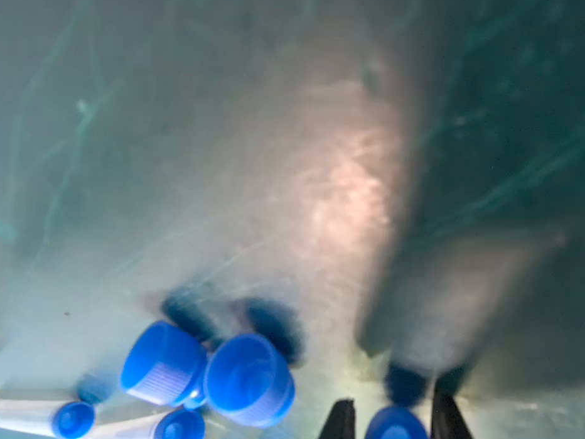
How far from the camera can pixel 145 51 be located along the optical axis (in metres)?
0.054

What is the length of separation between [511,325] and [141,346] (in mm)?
86

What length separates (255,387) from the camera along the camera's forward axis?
0.307ft

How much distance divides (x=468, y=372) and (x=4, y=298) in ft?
0.456

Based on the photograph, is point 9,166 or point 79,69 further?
point 9,166

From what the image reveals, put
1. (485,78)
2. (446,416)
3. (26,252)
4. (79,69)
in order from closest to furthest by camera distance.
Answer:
(485,78)
(79,69)
(446,416)
(26,252)

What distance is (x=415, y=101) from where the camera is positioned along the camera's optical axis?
42 mm

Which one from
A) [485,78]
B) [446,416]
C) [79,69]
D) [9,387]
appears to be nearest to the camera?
[485,78]

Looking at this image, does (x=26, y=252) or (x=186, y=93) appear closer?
(x=186, y=93)

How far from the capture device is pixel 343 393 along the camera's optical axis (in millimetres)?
108

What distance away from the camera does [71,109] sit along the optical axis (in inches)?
2.70

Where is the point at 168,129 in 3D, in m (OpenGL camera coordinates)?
(-0.016, 0.012, -0.063)

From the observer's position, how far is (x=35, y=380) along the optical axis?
9.26 inches

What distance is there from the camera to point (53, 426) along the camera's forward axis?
0.794 feet

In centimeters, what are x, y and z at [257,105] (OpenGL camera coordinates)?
(-0.4, 1.3, -5.2)

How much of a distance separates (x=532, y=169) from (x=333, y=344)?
5.9 centimetres

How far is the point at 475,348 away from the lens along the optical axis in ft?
0.231

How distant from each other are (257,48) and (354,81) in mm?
11

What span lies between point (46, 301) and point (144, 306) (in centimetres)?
4.2

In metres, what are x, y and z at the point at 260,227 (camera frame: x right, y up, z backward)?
(-0.004, -0.001, -0.070)

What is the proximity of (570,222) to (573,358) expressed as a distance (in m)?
0.030

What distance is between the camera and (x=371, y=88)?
43 mm

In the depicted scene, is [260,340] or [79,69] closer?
[79,69]
